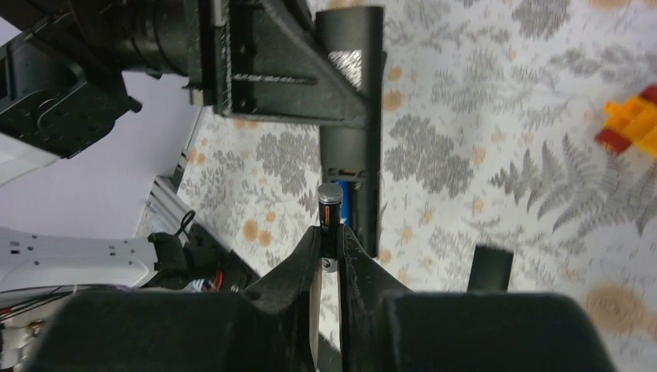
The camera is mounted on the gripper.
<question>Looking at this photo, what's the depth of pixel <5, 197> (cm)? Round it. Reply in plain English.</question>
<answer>In this image, the depth of pixel <5, 197> is roughly 62 cm.</answer>
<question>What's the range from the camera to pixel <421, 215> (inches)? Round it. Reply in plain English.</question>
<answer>From where the picture was taken, pixel <421, 215> is about 17 in away.</answer>
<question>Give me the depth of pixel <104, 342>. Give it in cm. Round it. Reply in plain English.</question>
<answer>Pixel <104, 342> appears at a camera distance of 3 cm.</answer>
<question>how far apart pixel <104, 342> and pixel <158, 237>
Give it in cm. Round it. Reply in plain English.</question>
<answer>distance from pixel <104, 342> to pixel <158, 237> is roughly 58 cm</answer>
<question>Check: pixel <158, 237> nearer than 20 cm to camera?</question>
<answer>No</answer>
